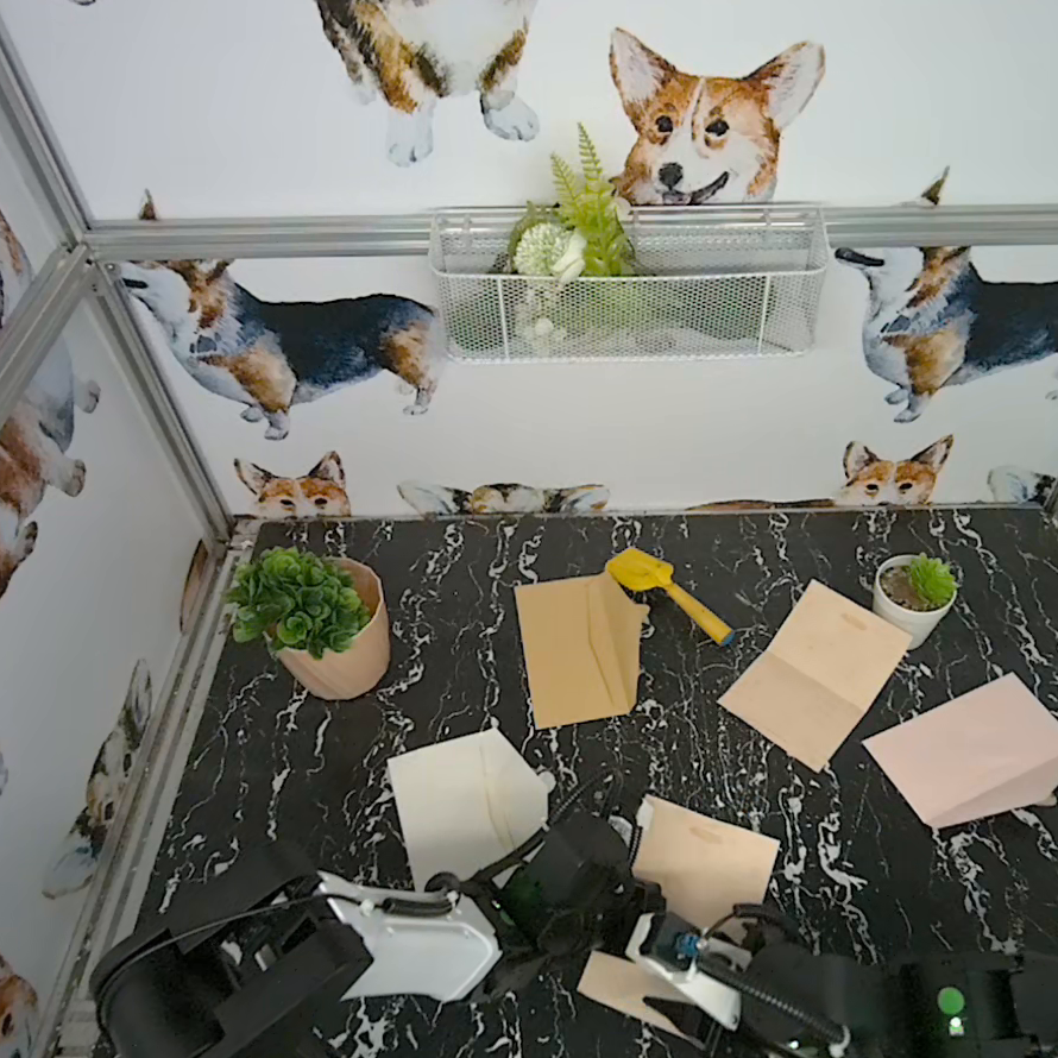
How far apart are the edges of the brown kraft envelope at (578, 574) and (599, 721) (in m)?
0.212
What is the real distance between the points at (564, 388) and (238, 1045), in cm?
85.5
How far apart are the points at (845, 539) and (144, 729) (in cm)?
93.5
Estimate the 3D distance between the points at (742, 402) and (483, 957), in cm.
76.3
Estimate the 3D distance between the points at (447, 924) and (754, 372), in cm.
77.9
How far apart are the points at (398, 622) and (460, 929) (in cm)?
57.5
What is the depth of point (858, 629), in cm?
106.5
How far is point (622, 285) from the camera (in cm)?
86.1
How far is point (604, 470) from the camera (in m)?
1.241
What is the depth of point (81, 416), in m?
0.940
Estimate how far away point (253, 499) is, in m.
1.251
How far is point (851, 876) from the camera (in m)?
0.913
